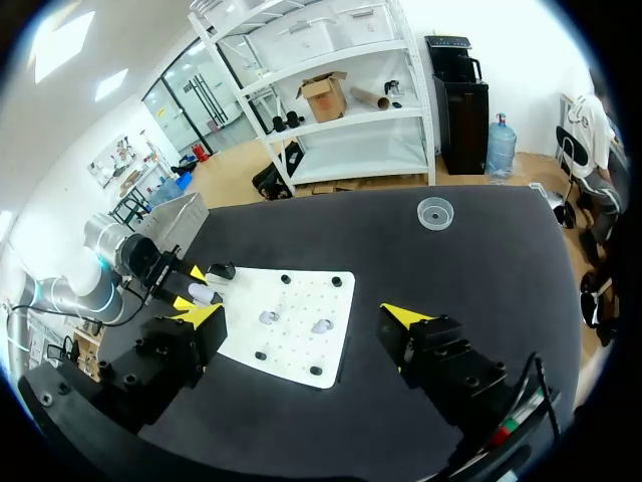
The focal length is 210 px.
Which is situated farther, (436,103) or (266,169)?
(266,169)

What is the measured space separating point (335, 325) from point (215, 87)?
399.8 cm

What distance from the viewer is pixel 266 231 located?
1.404ft

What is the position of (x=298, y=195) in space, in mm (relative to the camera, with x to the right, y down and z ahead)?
(-84, -323, 1736)

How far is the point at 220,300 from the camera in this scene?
0.321 meters

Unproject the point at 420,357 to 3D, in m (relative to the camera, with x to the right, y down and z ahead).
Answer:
(0.042, 0.046, 0.061)

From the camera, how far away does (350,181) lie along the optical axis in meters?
1.597

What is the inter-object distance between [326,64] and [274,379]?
1.792 m

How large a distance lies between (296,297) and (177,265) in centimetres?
23.6

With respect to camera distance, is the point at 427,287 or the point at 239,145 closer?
the point at 427,287

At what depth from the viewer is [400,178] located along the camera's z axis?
1.472 meters

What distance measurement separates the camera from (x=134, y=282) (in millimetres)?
523

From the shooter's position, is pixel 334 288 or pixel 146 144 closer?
pixel 334 288

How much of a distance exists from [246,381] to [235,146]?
419.6cm

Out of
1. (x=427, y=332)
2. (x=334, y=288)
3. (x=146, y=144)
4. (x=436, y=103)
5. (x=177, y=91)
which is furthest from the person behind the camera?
(x=146, y=144)

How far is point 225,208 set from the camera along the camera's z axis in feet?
1.869

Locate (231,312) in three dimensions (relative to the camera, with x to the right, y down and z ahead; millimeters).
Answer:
(-127, 129, 317)

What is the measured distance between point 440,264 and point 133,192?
4.198m

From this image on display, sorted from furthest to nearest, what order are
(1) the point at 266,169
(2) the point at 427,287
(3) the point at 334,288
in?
(1) the point at 266,169 > (3) the point at 334,288 > (2) the point at 427,287

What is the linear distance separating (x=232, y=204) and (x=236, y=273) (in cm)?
197.1

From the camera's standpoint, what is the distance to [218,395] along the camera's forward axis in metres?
0.228

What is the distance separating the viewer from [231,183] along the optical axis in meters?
2.556

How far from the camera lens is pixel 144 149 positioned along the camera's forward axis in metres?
3.154
